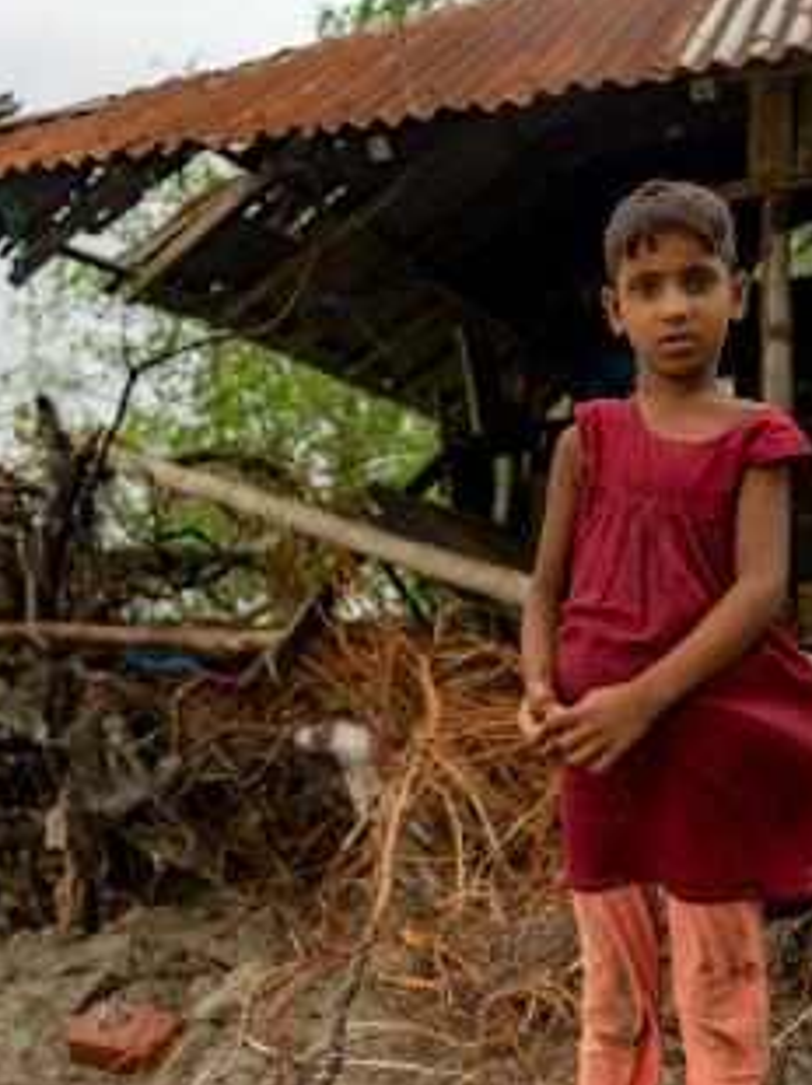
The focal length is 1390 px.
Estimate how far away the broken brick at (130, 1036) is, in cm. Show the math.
Endpoints: (67, 1027), (177, 1038)
Actual span ≈ 33.7 cm
Apparent span = √((177 − 67)² + (1038 − 1027)²) = 111 px
Distance from the camera = focal length × actual span / apparent span = 1390 × 33.7 / 111 = 422.0 cm
